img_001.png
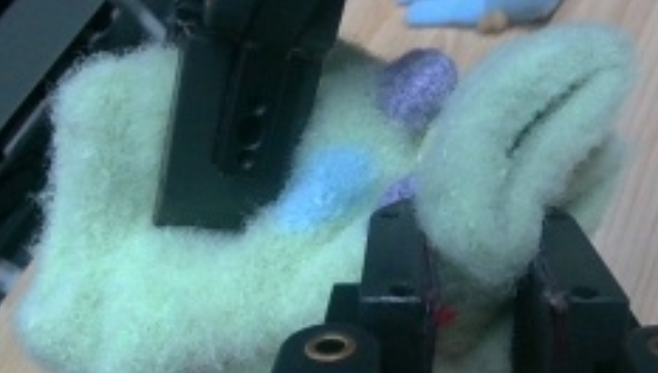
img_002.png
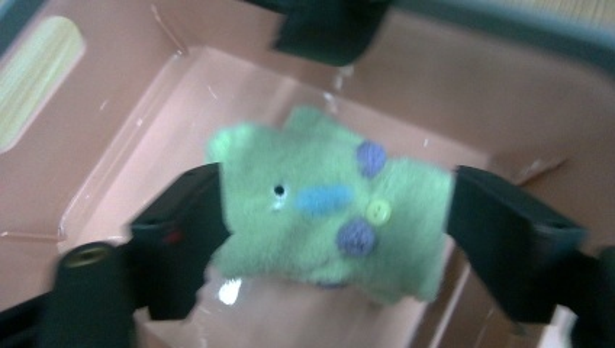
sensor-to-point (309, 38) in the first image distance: 10 cm
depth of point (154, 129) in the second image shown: 22 cm
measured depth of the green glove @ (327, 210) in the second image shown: 13 cm
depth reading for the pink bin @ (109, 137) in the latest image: 22 cm
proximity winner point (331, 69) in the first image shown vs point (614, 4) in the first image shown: point (331, 69) in the first image shown
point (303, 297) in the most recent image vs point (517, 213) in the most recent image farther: point (303, 297) in the most recent image
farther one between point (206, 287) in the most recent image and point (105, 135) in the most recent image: point (105, 135) in the most recent image
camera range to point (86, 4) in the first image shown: 173 cm
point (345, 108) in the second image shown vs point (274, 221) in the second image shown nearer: point (274, 221) in the second image shown
